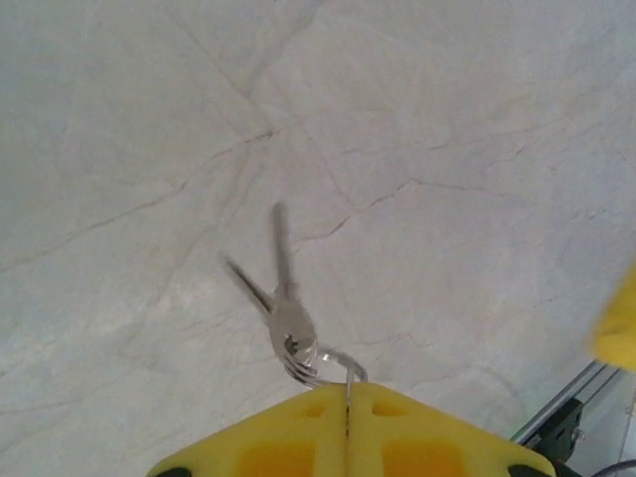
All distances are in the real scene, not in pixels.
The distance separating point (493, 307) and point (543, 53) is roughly 6 in.
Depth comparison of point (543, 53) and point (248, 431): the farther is point (543, 53).
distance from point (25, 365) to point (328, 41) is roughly 6 in
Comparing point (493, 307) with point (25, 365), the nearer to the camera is point (25, 365).
